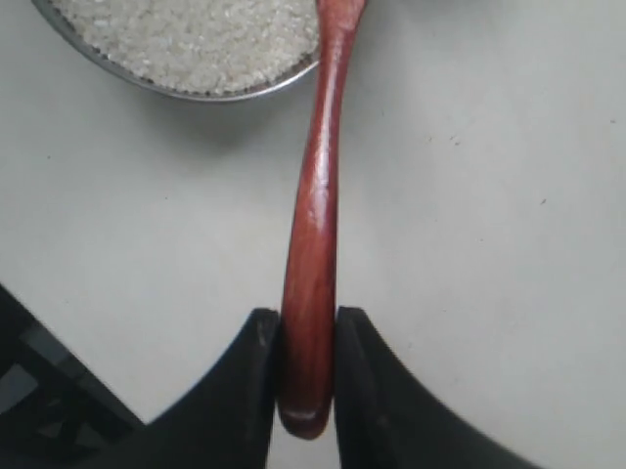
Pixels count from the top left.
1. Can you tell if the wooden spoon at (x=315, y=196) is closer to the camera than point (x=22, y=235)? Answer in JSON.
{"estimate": true}
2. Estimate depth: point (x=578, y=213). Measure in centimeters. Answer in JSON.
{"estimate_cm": 32.2}
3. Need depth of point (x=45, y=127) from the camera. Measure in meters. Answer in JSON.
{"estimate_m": 0.231}
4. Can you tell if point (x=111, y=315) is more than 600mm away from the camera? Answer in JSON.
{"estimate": false}
